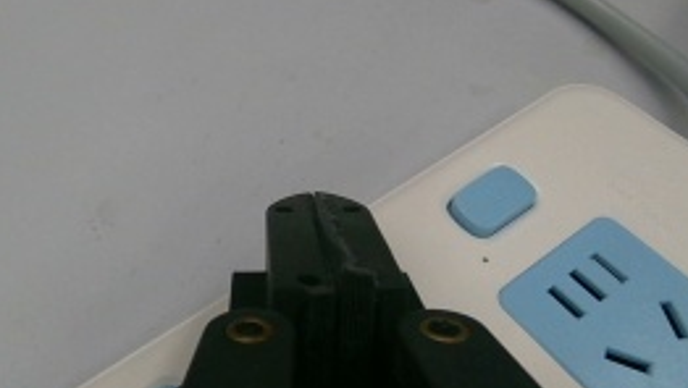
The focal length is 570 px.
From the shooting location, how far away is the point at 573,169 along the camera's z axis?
13.1 centimetres

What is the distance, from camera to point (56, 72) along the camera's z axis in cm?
17.9

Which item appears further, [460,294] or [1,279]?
[1,279]

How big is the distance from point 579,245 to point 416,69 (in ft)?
0.30

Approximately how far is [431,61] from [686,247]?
0.10 meters

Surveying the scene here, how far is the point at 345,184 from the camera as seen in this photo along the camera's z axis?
0.522ft

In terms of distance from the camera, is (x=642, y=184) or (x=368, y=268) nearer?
(x=368, y=268)

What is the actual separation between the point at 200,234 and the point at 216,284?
1.6 centimetres

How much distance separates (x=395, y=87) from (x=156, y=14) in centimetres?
8.9

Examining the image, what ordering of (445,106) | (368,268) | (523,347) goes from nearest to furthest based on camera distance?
(368,268) → (523,347) → (445,106)

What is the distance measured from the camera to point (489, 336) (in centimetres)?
7.3

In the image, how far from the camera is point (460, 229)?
0.388 ft

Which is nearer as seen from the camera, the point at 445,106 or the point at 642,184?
the point at 642,184

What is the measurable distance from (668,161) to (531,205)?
36 millimetres

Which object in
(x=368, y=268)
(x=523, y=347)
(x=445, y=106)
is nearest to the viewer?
(x=368, y=268)

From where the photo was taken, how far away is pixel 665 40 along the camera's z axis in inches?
8.12

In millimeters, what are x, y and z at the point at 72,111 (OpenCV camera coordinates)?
(-85, -26, 170)

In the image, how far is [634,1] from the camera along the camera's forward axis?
21.9 centimetres

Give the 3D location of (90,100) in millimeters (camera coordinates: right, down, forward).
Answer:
(-80, -29, 172)

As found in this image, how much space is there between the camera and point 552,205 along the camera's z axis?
124 millimetres

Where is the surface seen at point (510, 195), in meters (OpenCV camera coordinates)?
(0.034, 0.001, 0.123)

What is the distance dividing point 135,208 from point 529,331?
0.336 ft

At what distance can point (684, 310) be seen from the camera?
112 millimetres
